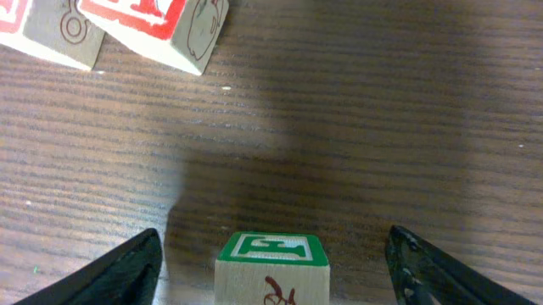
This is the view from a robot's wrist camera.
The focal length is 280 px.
Cropping slivers off the image's upper edge, which object is lost sooner, the dragonfly-marked cube @ (272, 267) or the red-edged block @ (46, 29)?

The red-edged block.

If the dragonfly-marked cube @ (272, 267) stays put and the red-edged block @ (46, 29) is nudged sideways toward it, is the red-edged block @ (46, 29) nudged left or right?

Right.

If you swept your gaze across the photo from one side edge to the other, which edge, right or left, should you start from to reach the red-edged block @ (46, 29) as late as possible?

Right.

